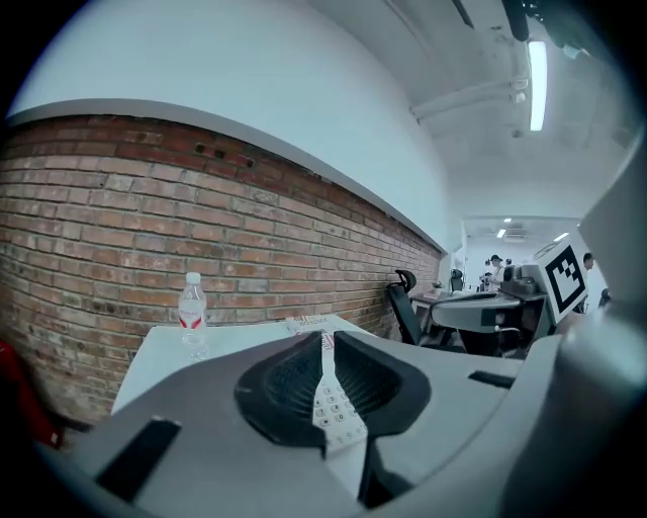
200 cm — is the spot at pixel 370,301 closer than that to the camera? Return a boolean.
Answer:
true
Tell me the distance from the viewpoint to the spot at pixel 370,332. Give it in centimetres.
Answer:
about 108.6 cm
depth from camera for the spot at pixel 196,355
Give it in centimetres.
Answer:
about 26.8 cm
